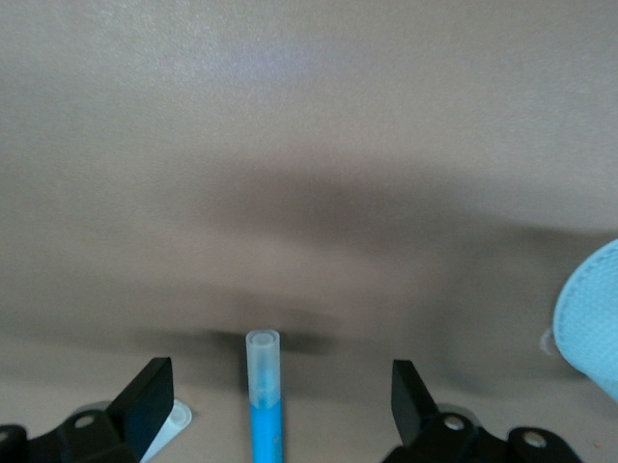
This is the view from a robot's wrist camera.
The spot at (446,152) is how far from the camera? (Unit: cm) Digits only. 15.7
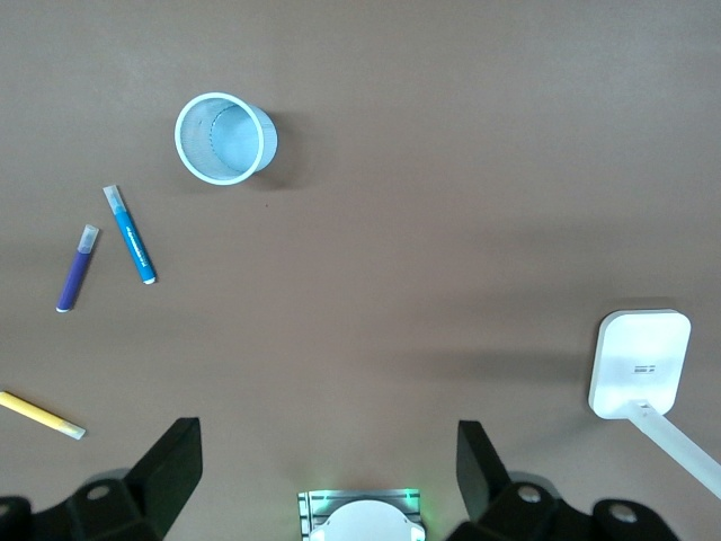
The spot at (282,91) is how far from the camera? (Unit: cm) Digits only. 51.5
